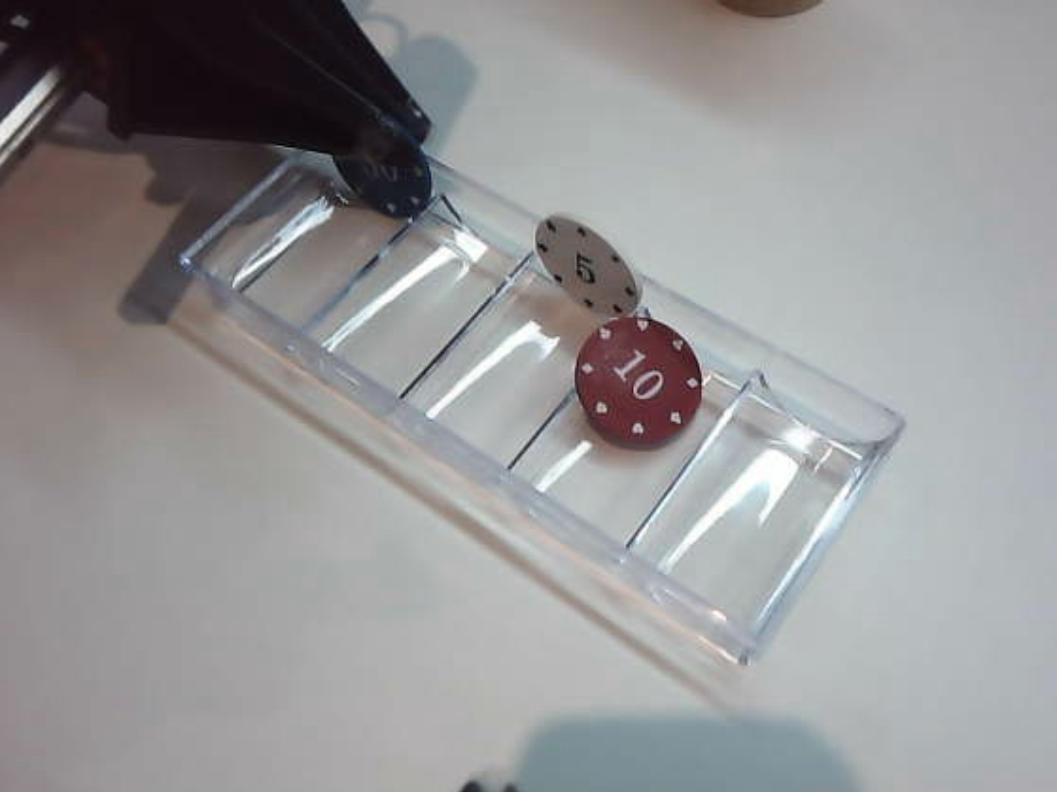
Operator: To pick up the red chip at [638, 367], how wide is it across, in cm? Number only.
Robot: 3.8
